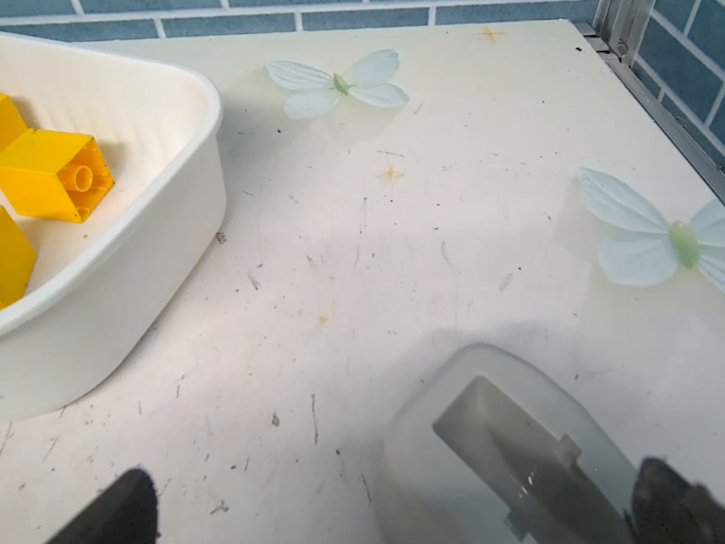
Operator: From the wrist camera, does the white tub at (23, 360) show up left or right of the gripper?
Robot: Should be left.
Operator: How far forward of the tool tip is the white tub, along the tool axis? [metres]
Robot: It's 0.058 m.
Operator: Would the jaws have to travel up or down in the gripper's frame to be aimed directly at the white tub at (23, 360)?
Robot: Go down.
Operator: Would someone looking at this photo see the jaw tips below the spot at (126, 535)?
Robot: No.
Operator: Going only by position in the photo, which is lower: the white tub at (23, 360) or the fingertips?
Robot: The fingertips are lower in the photo.
